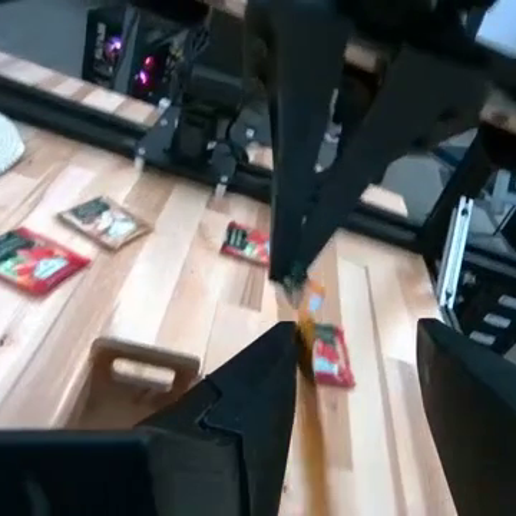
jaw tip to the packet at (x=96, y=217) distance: 45.0 centimeters
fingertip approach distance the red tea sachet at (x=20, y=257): 28.3 centimeters
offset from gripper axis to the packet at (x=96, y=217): 24.3 centimeters to the left; 6.5 centimeters down
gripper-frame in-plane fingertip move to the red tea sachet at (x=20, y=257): 27.1 centimeters to the left; 7.8 centimeters down
